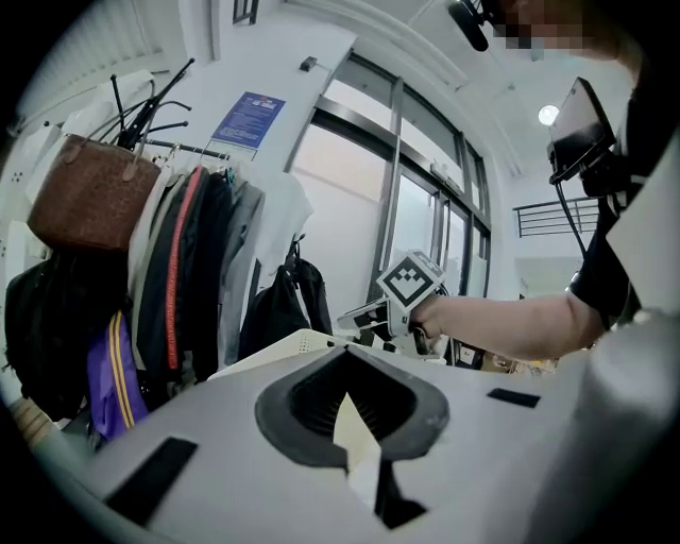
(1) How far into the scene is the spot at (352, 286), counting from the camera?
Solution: 52.0 inches.
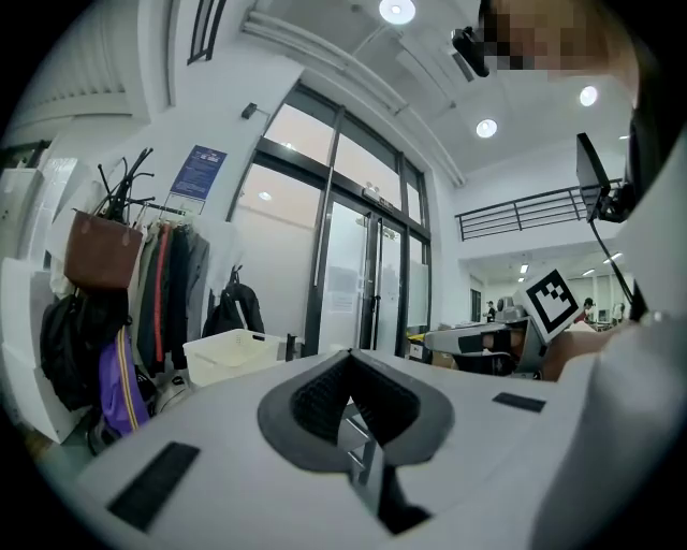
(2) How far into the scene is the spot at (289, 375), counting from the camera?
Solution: 2.8 inches.
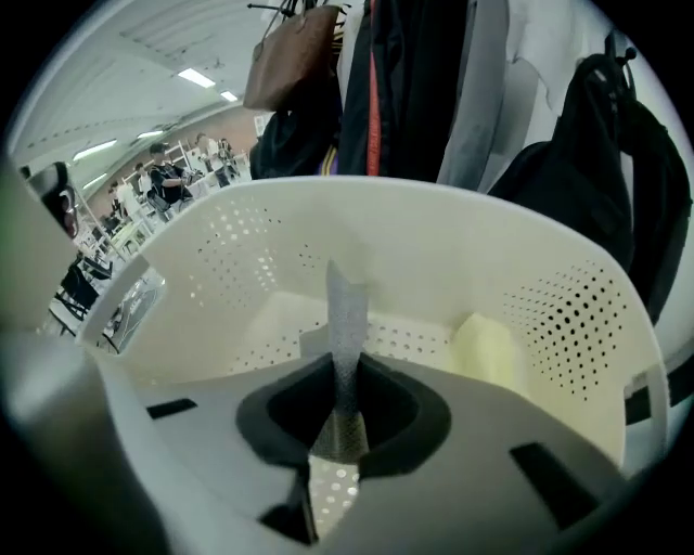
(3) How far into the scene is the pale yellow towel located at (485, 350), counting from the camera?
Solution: 4.4 inches.
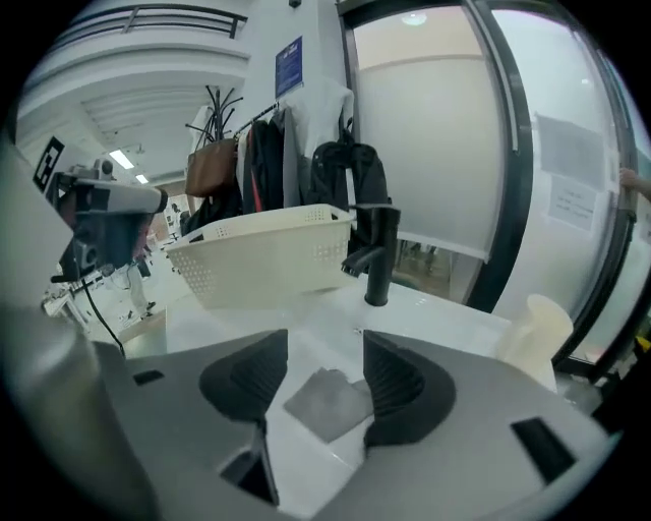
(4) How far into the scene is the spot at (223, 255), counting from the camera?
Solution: 9.0 inches.
